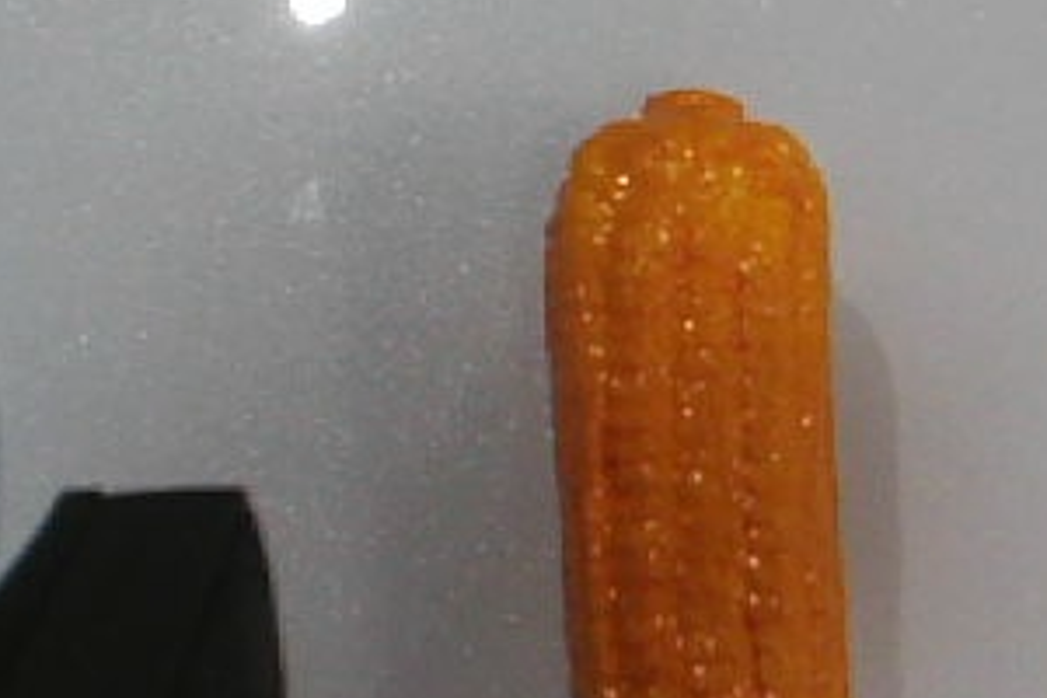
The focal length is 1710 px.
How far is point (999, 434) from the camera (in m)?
0.295
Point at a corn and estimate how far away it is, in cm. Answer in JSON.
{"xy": [706, 633], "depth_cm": 24.3}
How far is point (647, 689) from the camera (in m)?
0.242
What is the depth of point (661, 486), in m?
0.250
